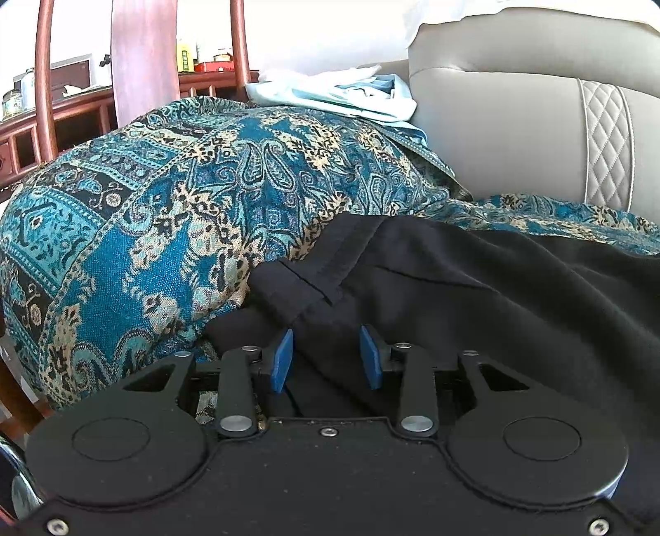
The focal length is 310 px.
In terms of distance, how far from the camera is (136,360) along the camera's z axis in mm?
142

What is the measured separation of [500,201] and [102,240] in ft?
1.561

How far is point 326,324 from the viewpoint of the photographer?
6.08 inches

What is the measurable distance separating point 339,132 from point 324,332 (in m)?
0.306

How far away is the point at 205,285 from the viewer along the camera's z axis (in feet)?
0.646

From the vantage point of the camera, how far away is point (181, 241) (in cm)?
19.0

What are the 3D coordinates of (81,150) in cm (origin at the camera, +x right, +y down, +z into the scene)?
(-23.8, -10.6, 21.0)

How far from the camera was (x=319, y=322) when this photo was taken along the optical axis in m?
0.155

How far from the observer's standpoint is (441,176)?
0.447 m

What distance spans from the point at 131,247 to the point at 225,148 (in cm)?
13.6

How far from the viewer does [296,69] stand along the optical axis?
3.077ft

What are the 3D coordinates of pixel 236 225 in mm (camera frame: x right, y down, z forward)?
(-69, -27, 223)

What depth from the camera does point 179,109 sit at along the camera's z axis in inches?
12.12

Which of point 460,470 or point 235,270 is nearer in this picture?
point 460,470

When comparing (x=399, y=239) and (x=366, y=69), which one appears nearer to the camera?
(x=399, y=239)

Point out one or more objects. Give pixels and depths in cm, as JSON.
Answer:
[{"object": "teal paisley throw", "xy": [185, 206], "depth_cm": 20.6}]

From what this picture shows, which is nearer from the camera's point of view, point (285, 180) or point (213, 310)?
point (213, 310)

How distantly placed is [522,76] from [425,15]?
23.3cm
